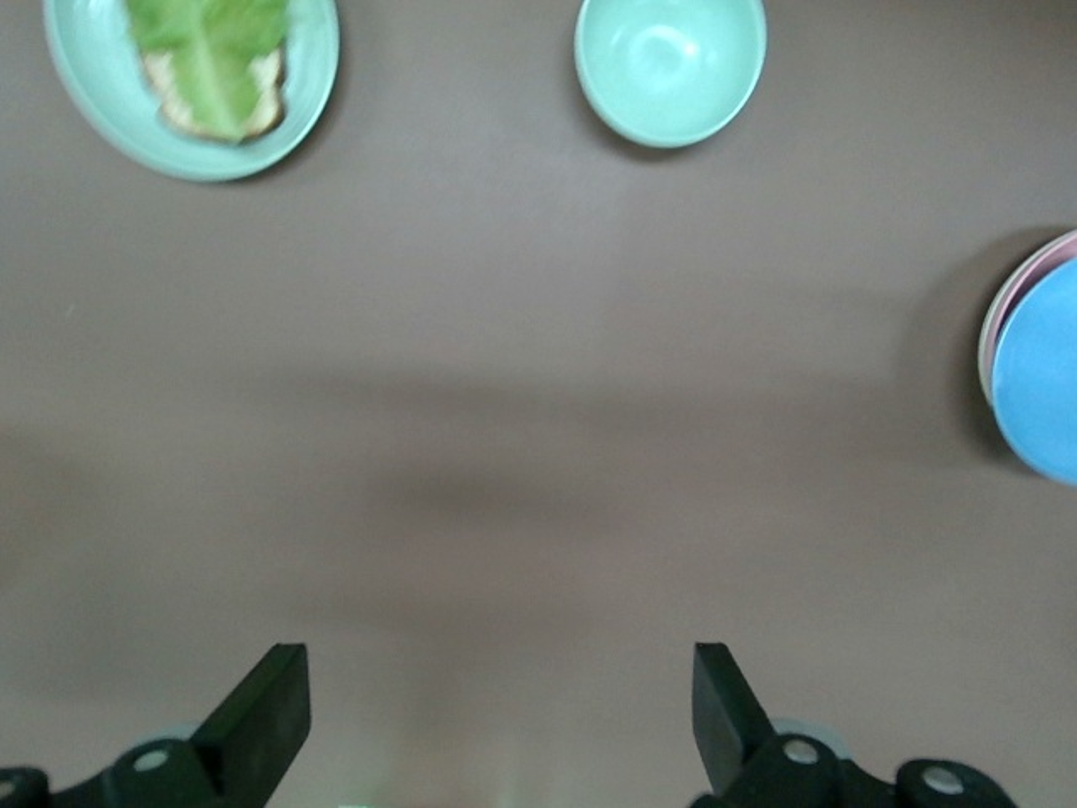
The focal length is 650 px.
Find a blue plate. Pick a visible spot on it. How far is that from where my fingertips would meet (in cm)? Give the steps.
Where the fingertips would meet: pixel (502, 658), depth ≈ 16.4 cm
Blue plate: pixel (1034, 379), depth ≈ 56.3 cm
Forward = object depth - fingertip depth = 56.3 - 16.4 = 39.9 cm
Right of the fingertips ≈ 43.8 cm
Down from the fingertips ≈ -9.0 cm
Distance = √(forward² + right² + down²) = √(39.9² + 43.8² + (-9.0)²) = 59.9 cm
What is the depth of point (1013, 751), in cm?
68.1
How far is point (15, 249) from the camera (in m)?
0.518
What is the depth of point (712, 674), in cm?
13.3
